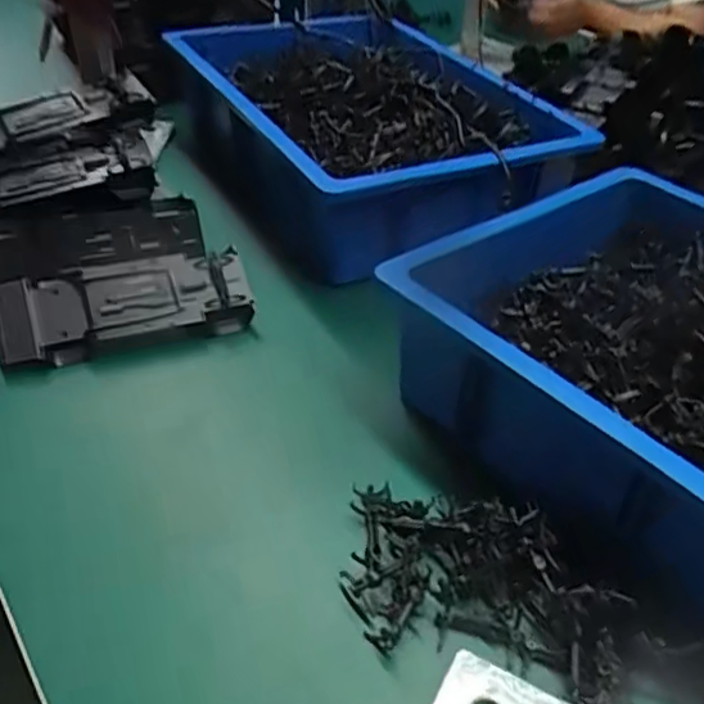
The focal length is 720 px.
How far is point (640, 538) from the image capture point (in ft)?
1.262

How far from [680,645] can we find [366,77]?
0.726m

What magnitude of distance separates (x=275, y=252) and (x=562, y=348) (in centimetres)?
34.3

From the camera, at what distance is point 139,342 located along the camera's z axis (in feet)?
1.962

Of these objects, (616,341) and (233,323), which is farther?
(233,323)

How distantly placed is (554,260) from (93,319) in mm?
374

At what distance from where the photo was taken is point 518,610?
0.409 m

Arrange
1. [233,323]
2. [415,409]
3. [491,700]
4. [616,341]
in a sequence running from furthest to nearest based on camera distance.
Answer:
[233,323] → [415,409] → [616,341] → [491,700]

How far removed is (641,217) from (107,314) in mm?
445

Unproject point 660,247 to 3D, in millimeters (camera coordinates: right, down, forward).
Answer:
(257, -87, 591)

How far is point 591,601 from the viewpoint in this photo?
1.290 ft

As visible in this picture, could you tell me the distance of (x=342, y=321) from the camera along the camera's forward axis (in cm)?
66.0

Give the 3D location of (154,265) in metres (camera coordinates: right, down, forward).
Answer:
(-0.167, -0.073, 0.622)

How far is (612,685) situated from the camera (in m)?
0.380

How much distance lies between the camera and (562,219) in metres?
0.583

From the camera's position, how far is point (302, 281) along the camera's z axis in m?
0.706

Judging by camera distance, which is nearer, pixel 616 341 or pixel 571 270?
pixel 616 341

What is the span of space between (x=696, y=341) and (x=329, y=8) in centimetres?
91.0

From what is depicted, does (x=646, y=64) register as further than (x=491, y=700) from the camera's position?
Yes

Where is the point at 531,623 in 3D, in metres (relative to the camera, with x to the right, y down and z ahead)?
(0.104, 0.158, 0.407)

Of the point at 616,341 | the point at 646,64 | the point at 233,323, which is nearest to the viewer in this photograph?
the point at 616,341

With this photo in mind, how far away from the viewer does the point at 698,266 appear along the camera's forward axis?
23.03 inches

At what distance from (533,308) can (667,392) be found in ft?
0.403
